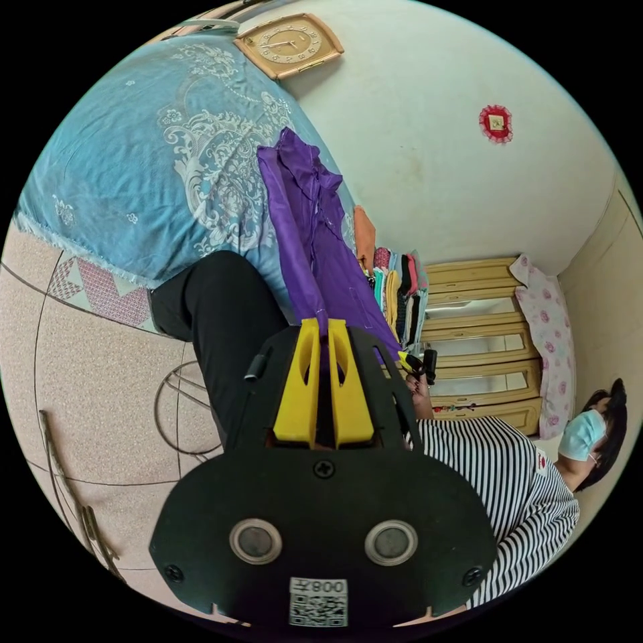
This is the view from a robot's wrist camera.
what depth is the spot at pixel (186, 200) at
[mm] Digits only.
227
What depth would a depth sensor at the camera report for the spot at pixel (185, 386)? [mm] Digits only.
699
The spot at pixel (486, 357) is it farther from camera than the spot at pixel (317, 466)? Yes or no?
Yes.
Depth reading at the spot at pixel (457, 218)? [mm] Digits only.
1224
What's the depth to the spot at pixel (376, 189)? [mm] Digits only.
1139
